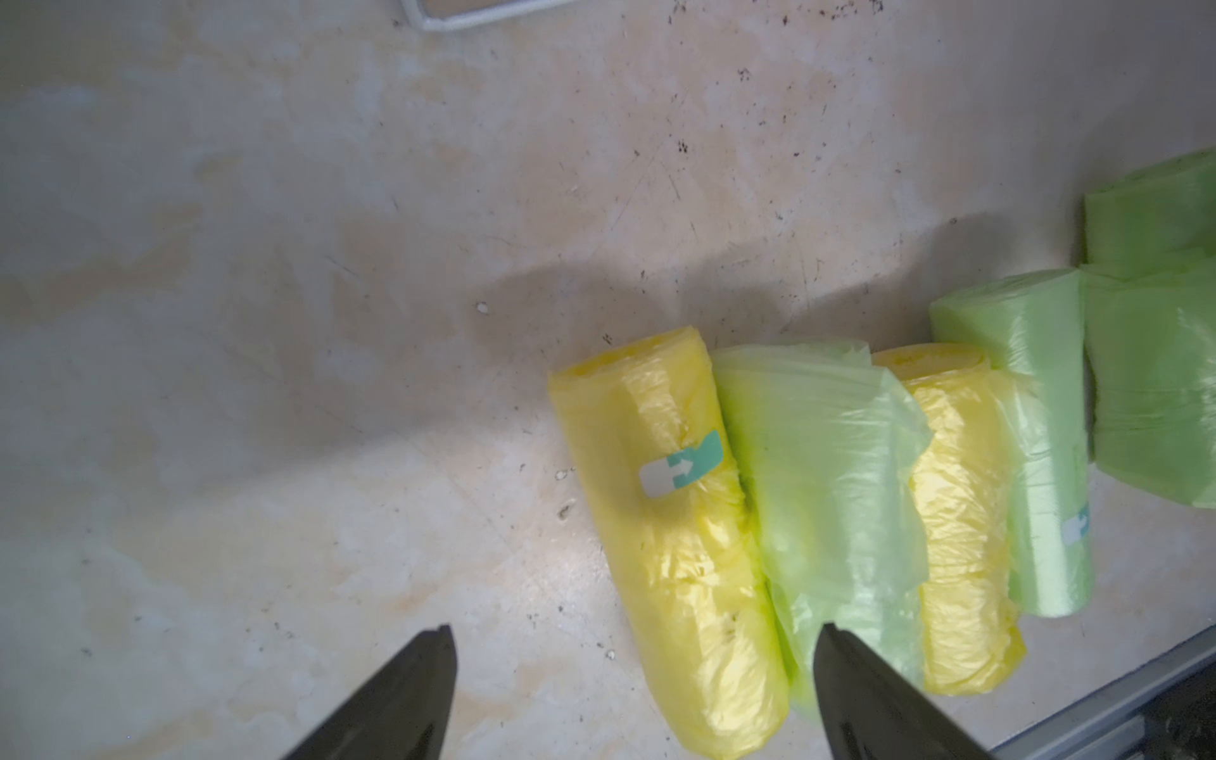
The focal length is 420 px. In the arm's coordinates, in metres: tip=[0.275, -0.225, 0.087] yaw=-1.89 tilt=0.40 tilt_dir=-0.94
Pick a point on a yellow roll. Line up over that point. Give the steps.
Yellow roll: pixel (964, 473)
Where the gripper would land: (577, 511)
Gap right in the image ≈ 0.128 m
Gap up in the image ≈ 0.020 m
Image right, in the arm's axes = (cos(yaw), sin(yaw)) = (cos(-1.89), sin(-1.89)) = (-0.314, -0.949)
Image up, in the arm's axes = (-sin(yaw), cos(yaw)) = (0.949, -0.314)
Move = gap right * image right + gap up * image up = 0.128 * (-0.314, -0.949) + 0.020 * (0.949, -0.314) = (-0.021, -0.128) m
Target = tip + move = (0.275, -0.225) + (-0.021, -0.128) = (0.254, -0.353) m
Length of the move = sqrt((-0.021)^2 + (-0.128)^2) = 0.130 m
Lined up before the move (within 0.02 m)? 0.130 >= 0.02, so no
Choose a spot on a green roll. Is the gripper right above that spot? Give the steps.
Green roll: pixel (1019, 315)
Where the gripper would land: (577, 511)
Gap right in the image ≈ 0.150 m
Gap up in the image ≈ 0.071 m
Image right, in the arm's axes = (cos(yaw), sin(yaw)) = (cos(-1.89), sin(-1.89)) = (-0.314, -0.949)
Image up, in the arm's axes = (-sin(yaw), cos(yaw)) = (0.949, -0.314)
Move = gap right * image right + gap up * image up = 0.150 * (-0.314, -0.949) + 0.071 * (0.949, -0.314) = (0.020, -0.165) m
Target = tip + move = (0.275, -0.225) + (0.020, -0.165) = (0.295, -0.390) m
Length of the move = sqrt(0.020^2 + (-0.165)^2) = 0.166 m
Lined up (within 0.02 m)? 0.166 >= 0.02, so no
